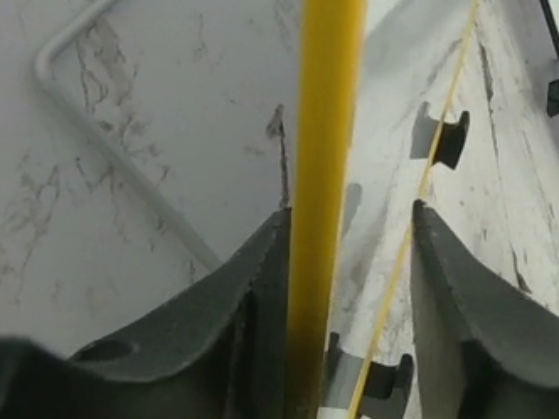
Can you tell me whether point (x=246, y=332) or point (x=69, y=328) is closer to the camera?

point (x=246, y=332)

Give me the range from the camera to point (x=315, y=153). Use centimetres.

7.2

Which has the larger depth value, point (x=31, y=71) or point (x=244, y=397)?

point (x=31, y=71)

Say the depth of point (x=140, y=222). Use centimetres.

20.3

